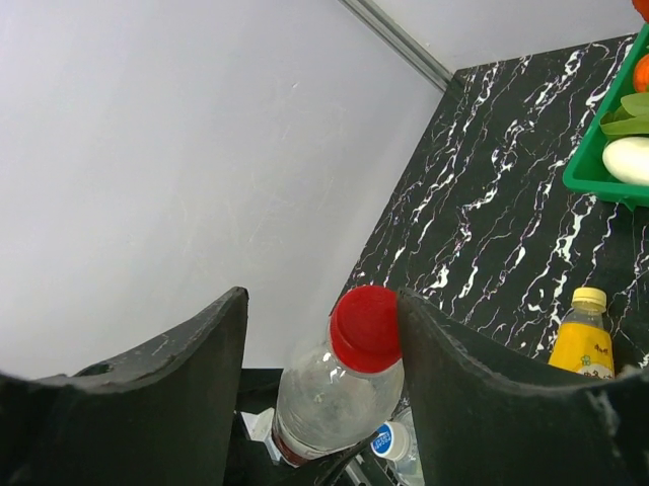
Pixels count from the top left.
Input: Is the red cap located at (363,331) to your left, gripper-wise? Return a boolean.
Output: False
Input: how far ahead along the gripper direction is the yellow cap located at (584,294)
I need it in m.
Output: 0.149
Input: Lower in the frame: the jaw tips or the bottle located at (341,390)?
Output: The bottle located at (341,390)
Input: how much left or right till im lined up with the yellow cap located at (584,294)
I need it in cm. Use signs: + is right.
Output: 27.4
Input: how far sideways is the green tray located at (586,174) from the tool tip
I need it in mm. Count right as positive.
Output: 303
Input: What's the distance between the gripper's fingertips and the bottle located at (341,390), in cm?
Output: 6.2
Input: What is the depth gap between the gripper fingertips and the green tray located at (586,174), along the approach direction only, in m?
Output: 0.276
